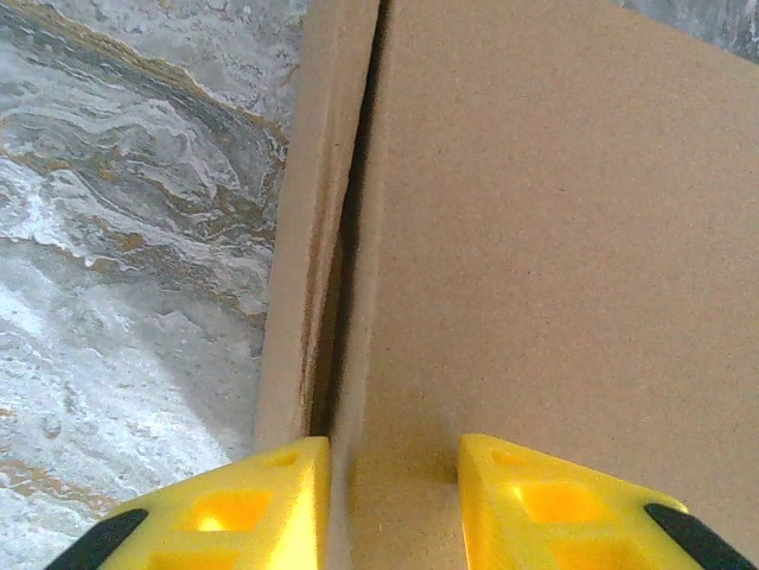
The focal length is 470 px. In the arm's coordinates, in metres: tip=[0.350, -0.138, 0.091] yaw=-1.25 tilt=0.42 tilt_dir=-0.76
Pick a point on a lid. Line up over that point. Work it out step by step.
Lid: at (557, 238)
Where the gripper would land: (385, 451)
Error right in the image ≈ 0.053 m
Error up in the image ≈ 0.039 m
Image right, in the arm's axes = (cos(yaw), sin(yaw)) = (cos(-1.25), sin(-1.25)) = (0.315, -0.949)
Image up, in the arm's axes = (-sin(yaw), cos(yaw)) = (0.949, 0.315)
Move = error right × image right + error up × image up = 0.053 × (0.315, -0.949) + 0.039 × (0.949, 0.315) = (0.054, -0.038) m
Goal = tip + move = (0.350, -0.138) + (0.054, -0.038) = (0.404, -0.176) m
Length of the move = √(0.054² + (-0.038)²) = 0.066 m
Lined up already (within 0.02 m)? 0.066 ≥ 0.02, so no
